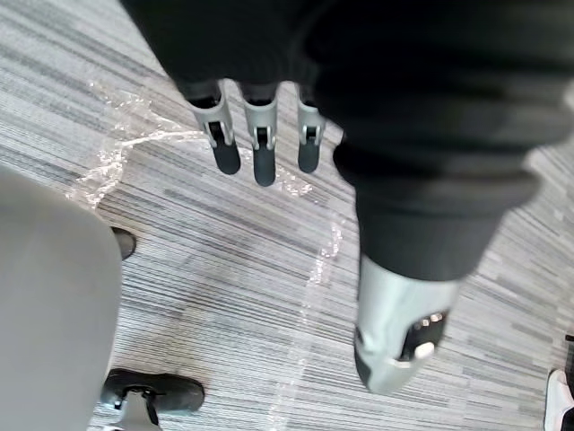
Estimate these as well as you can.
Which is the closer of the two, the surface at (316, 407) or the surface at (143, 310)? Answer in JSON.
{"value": "surface at (143, 310)"}

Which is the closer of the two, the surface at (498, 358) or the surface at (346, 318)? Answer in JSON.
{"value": "surface at (346, 318)"}

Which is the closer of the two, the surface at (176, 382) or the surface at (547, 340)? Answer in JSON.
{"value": "surface at (176, 382)"}

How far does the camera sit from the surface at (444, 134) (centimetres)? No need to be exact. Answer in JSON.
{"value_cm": 5}

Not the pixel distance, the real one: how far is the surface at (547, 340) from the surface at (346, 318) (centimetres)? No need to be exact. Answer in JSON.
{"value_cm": 102}

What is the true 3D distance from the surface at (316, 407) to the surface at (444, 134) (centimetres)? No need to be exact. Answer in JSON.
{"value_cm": 76}

